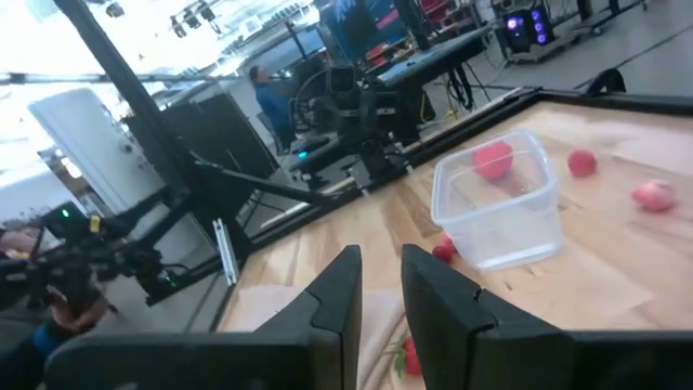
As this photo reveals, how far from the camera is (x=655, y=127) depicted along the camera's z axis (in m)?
0.45

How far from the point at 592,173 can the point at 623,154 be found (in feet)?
0.15

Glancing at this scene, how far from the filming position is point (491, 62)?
499.2 centimetres

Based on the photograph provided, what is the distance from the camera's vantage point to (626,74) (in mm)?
2686

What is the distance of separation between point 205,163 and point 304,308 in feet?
2.50

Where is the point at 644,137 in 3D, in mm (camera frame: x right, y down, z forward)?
(381, -76, 447)

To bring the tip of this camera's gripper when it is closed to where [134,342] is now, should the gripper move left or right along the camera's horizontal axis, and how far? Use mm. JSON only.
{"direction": "left", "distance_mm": 32}

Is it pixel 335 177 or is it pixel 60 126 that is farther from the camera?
pixel 60 126

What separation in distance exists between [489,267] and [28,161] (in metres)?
4.72

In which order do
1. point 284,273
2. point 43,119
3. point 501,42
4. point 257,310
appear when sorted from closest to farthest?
1. point 257,310
2. point 284,273
3. point 43,119
4. point 501,42

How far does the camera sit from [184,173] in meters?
0.74

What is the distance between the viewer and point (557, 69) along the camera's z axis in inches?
139.06

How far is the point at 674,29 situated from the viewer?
113.99 inches

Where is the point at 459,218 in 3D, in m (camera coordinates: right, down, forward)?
(0.108, 0.021, 0.339)

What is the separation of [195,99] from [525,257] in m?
4.95

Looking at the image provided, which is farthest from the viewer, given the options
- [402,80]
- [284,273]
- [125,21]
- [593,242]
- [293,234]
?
[125,21]

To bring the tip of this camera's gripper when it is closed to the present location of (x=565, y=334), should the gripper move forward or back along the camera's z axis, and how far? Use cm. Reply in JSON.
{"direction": "back", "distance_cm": 7.2}

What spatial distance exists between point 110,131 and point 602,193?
4844 millimetres

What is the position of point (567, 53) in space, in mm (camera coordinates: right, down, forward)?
(2422, -1569, 3834)

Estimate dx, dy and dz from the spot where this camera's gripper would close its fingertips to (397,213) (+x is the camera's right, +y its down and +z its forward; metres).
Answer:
(0.077, 0.012, 0.505)

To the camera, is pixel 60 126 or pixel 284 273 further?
pixel 60 126

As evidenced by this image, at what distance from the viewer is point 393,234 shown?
55.7 cm

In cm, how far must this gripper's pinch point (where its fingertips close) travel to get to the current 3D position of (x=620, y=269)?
30.0

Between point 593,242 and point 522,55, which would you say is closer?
point 593,242

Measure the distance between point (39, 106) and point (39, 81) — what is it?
26.2 centimetres

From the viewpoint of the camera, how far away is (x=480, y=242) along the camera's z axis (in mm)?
353

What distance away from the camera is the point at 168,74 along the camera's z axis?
14.281ft
